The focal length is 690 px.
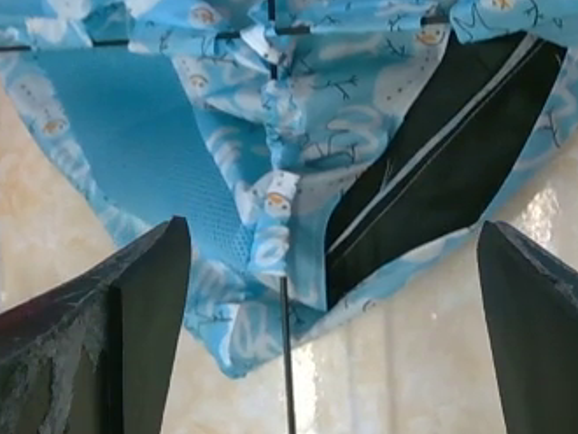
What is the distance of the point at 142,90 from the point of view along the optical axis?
18.71 inches

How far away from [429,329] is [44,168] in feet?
1.07

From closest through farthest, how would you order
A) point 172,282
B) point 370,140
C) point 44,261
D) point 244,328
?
point 172,282 < point 370,140 < point 244,328 < point 44,261

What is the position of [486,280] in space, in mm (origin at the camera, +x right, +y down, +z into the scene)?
(41, 13, 142)

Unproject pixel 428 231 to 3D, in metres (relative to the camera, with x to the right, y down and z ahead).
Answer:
(0.071, 0.007, 0.346)

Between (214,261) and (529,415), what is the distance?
0.35m

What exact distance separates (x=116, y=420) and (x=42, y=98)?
446 millimetres

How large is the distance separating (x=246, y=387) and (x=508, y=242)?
13.88 inches

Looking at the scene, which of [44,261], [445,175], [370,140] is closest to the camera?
[445,175]

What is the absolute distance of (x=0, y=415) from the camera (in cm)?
7.1

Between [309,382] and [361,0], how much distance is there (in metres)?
0.23

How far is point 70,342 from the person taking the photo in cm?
8.9

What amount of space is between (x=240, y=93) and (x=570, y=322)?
0.34m

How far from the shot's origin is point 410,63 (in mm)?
379

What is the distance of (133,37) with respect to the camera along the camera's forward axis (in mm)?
411

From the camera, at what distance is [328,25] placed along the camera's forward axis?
33.4 cm

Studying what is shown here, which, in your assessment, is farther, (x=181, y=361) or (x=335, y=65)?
(x=181, y=361)

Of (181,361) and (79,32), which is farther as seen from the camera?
(181,361)

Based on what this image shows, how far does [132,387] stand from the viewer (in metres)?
0.11

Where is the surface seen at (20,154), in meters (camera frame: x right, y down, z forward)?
(-0.211, -0.050, 0.559)

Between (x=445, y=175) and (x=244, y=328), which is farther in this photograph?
(x=244, y=328)

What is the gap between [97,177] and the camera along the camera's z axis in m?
0.47

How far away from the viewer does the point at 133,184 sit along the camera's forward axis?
45.4cm
